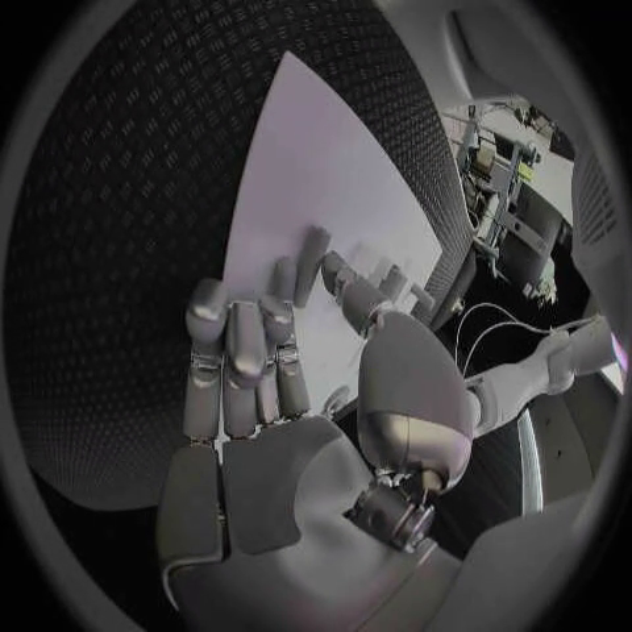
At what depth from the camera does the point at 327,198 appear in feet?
0.361

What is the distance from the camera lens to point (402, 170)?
0.133 meters

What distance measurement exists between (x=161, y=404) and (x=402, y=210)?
10.97 inches

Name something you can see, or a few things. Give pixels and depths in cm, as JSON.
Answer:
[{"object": "board", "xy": [331, 159], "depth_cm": 9.6}]

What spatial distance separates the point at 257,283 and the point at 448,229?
375 millimetres

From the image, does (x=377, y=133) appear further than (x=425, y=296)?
No

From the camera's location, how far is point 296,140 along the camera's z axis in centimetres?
8.0

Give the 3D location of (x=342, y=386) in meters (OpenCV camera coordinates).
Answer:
(0.063, 0.112, 0.332)

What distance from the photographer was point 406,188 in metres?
0.147

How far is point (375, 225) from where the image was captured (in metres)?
0.149

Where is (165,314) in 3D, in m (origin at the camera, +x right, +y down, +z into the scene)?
(-0.092, -0.001, 0.089)

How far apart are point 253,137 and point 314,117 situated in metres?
0.036

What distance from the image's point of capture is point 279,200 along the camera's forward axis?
0.309ft

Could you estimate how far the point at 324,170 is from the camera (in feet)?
0.322

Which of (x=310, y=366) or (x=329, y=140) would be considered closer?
(x=329, y=140)

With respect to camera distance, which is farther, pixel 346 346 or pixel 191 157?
pixel 346 346

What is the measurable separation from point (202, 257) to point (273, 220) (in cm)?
4.5

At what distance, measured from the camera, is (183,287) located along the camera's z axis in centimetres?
9.0
